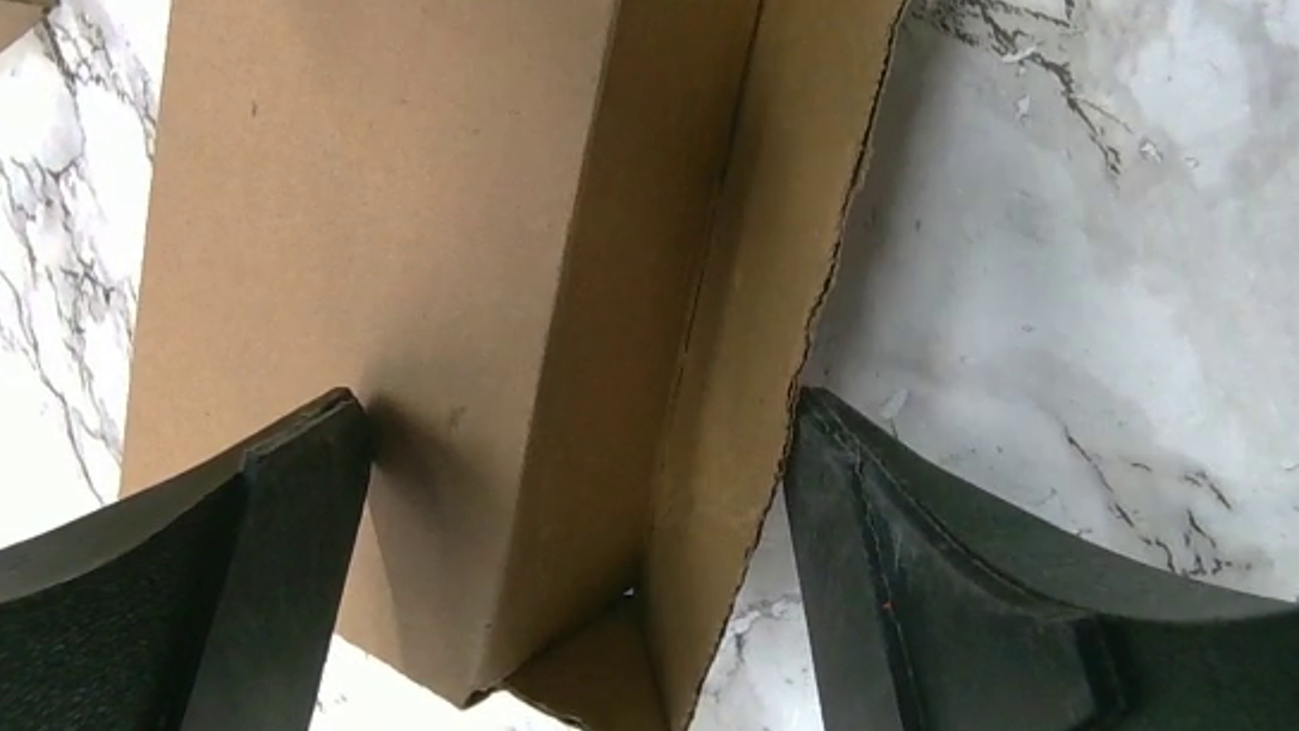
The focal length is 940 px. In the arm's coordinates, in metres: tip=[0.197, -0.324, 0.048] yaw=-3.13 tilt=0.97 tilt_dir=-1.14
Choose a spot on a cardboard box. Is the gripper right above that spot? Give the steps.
Cardboard box: at (476, 187)
Going straight down, the gripper lands at: (574, 410)
Gap right in the image ≈ -0.004 m
Gap up in the image ≈ 0.034 m
Image right, in the arm's axes = (cos(yaw), sin(yaw)) = (cos(-3.13), sin(-3.13)) = (-1.000, -0.012)
Image up, in the arm's axes = (-sin(yaw), cos(yaw)) = (0.012, -1.000)
Move = gap right × image right + gap up × image up = -0.004 × (-1.000, -0.012) + 0.034 × (0.012, -1.000) = (0.004, -0.034) m
New position = tip + move = (0.197, -0.324) + (0.004, -0.034) = (0.201, -0.358) m
Distance to move = √(0.004² + (-0.034)²) = 0.034 m
Lined up (within 0.02 m)? 0.034 ≥ 0.02, so no
